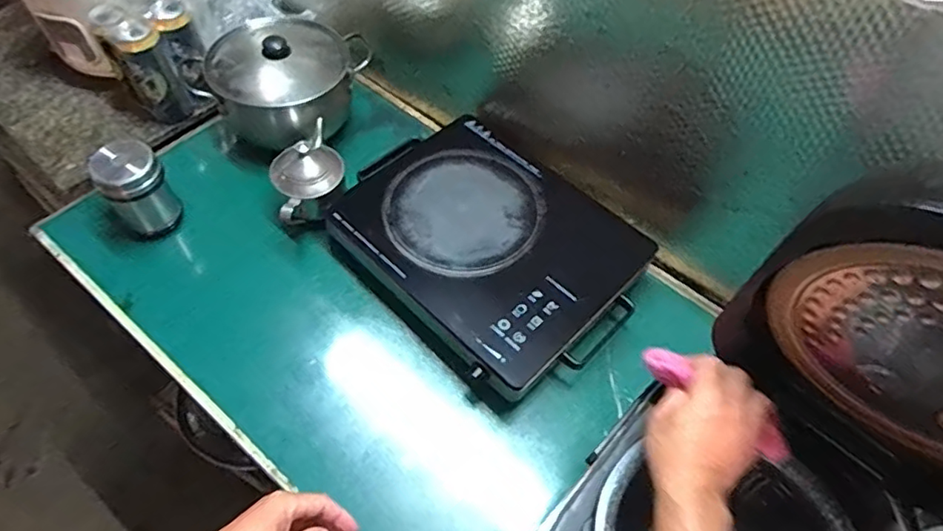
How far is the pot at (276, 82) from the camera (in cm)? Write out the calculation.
Edge pixels: (202, 62), (369, 62)
Real size ≈ 27.7 cm
Size in pixels = 369 - 202 = 167 px
Focal length ≈ 580 px
Distance = focal length × real size / size in pixels = 580 × 27.7 / 167 = 96.2 cm
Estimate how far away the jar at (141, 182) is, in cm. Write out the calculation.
Edge pixels: (107, 143), (166, 233)
Real size ≈ 15.7 cm
Size in pixels = √((166 - 107)² + (233 - 143)²) = 108 px
Distance = focal length × real size / size in pixels = 580 × 15.7 / 108 = 84.3 cm
